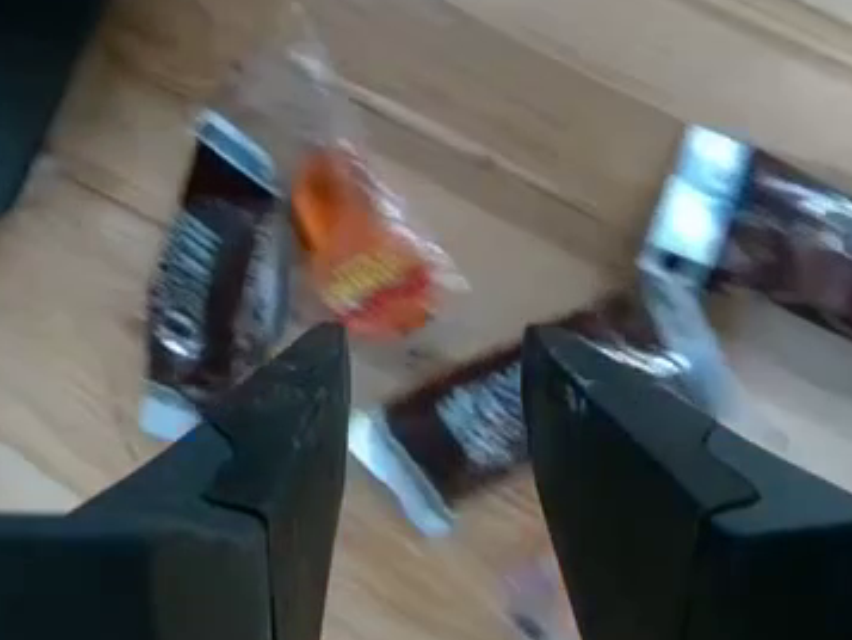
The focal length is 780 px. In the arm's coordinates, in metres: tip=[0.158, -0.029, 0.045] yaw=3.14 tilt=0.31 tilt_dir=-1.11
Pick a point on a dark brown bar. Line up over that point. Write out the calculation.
Dark brown bar: at (485, 419)
Going straight down, the gripper lands at: (461, 294)
Offset right in the picture: about 0.005 m
Offset up in the picture: about -0.025 m
Picture right, in the arm's axes = (cos(yaw), sin(yaw)) = (cos(3.14), sin(3.14)) = (-1.000, 0.002)
Picture up, in the arm's axes = (-sin(yaw), cos(yaw)) = (-0.002, -1.000)
Move = offset right * picture right + offset up * picture up = 0.005 * (-1.000, 0.002) + (-0.025) * (-0.002, -1.000) = (-0.005, 0.025) m
New position = tip + move = (0.158, -0.029) + (-0.005, 0.025) = (0.153, -0.004) m
Distance to move = sqrt((-0.005)^2 + 0.025^2) = 0.025 m
Lined up already (within 0.02 m)? 0.025 >= 0.02, so no
